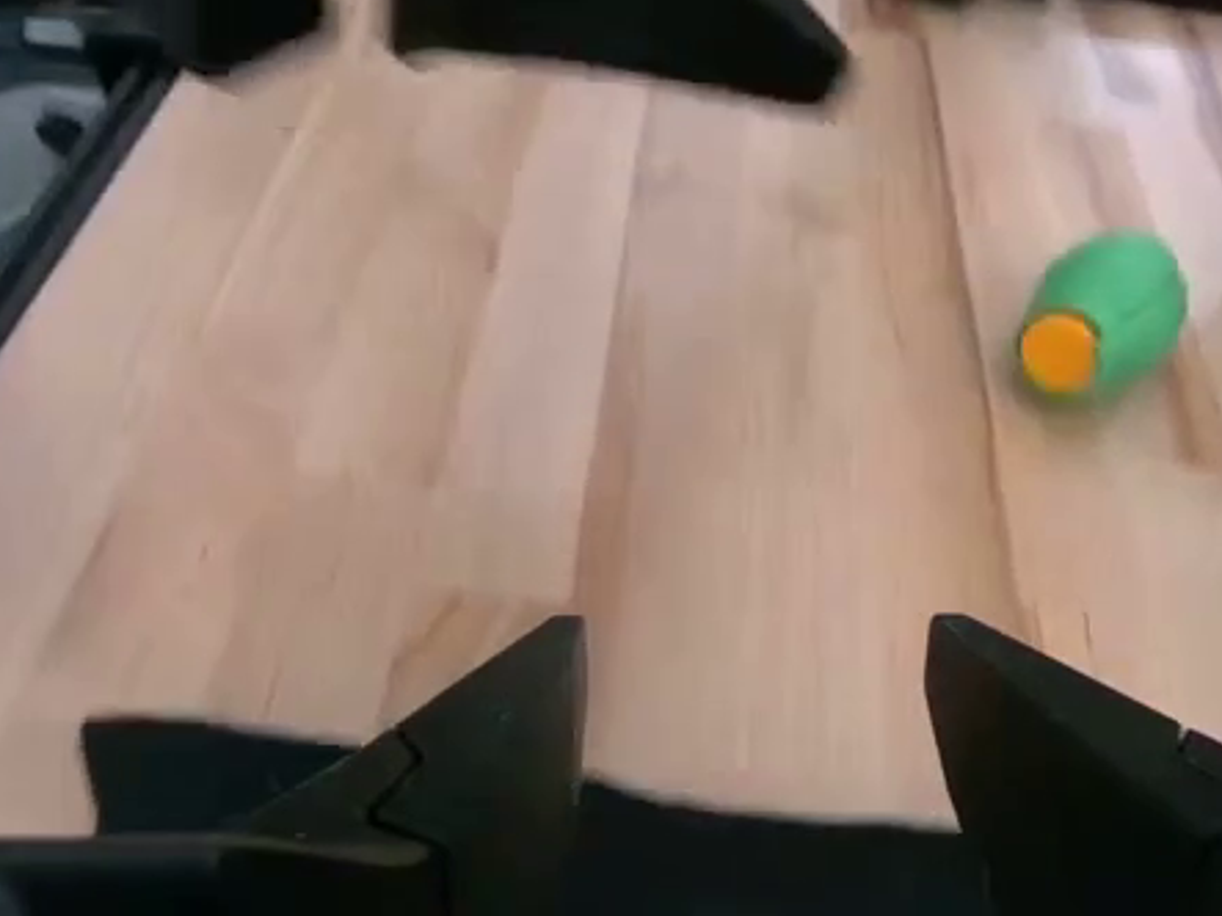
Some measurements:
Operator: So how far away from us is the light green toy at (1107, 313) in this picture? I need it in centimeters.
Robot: 30.2 cm
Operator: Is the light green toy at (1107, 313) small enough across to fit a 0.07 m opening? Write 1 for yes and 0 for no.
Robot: 1
